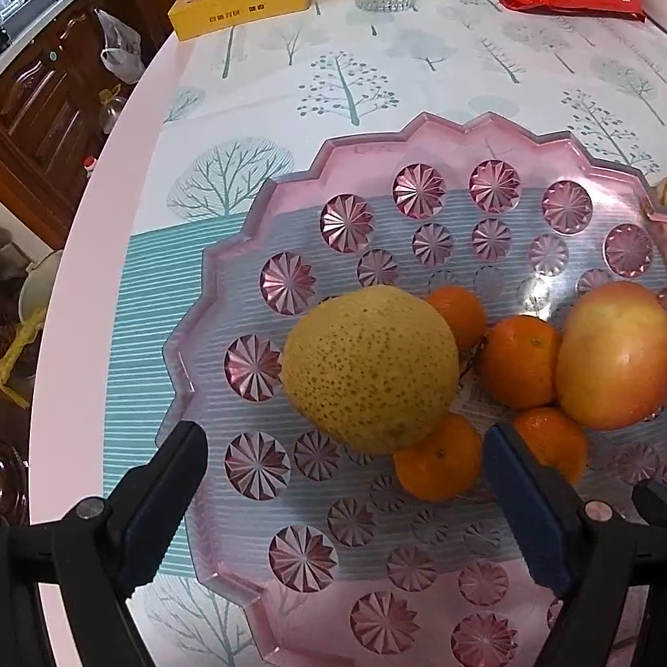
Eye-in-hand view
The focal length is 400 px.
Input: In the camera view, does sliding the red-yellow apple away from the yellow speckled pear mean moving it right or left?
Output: right
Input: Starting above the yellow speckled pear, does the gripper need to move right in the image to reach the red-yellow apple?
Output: yes
